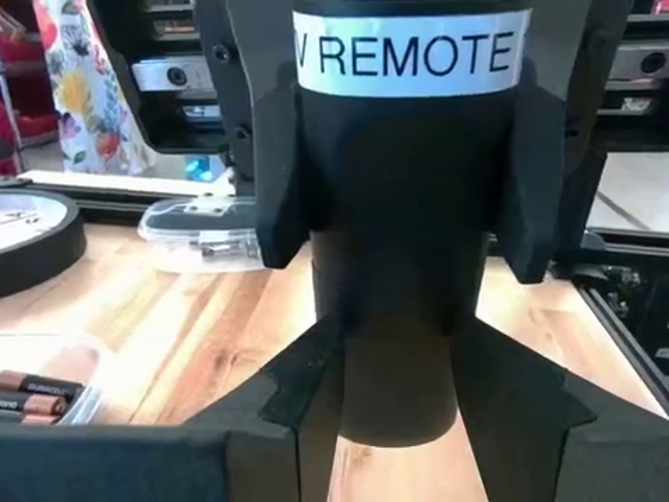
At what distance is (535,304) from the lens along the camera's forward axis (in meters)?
0.434

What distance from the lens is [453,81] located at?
0.076 m

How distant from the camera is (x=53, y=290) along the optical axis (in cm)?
42.3

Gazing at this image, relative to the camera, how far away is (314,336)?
0.090 metres

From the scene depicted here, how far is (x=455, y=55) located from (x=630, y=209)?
3.107 meters

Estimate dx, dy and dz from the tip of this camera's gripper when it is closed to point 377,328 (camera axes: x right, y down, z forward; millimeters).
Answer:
(-5, -3, -8)

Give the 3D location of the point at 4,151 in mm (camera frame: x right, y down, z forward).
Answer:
(-1648, -499, 2316)

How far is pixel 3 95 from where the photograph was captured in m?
2.311

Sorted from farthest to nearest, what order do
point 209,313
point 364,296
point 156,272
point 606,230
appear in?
point 606,230, point 156,272, point 209,313, point 364,296

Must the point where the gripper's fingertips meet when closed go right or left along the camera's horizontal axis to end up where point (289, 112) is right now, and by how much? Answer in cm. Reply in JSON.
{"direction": "left", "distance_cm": 2.4}

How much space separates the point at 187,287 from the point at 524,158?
1.310ft

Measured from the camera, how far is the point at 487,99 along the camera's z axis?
80 millimetres

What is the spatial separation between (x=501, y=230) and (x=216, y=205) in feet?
1.551

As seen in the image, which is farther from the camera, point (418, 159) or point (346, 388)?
point (346, 388)

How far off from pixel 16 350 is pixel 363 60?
38.0 cm

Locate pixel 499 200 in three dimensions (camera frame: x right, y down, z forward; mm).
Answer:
(33, -10, 90)

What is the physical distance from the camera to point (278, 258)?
8.3 cm

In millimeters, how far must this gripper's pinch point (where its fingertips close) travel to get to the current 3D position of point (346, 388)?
18

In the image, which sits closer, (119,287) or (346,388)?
(346,388)

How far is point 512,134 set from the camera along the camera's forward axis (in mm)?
86

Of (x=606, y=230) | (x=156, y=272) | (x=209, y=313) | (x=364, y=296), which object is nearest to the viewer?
(x=364, y=296)

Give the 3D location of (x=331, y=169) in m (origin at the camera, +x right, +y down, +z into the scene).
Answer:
(-0.001, -0.016, 0.089)

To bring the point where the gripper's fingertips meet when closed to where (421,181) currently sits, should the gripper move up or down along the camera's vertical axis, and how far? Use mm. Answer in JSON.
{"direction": "up", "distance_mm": 33}

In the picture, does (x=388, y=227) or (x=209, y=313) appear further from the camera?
(x=209, y=313)

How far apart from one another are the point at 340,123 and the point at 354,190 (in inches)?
0.51

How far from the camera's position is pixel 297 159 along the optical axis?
0.294ft

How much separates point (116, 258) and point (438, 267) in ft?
1.521
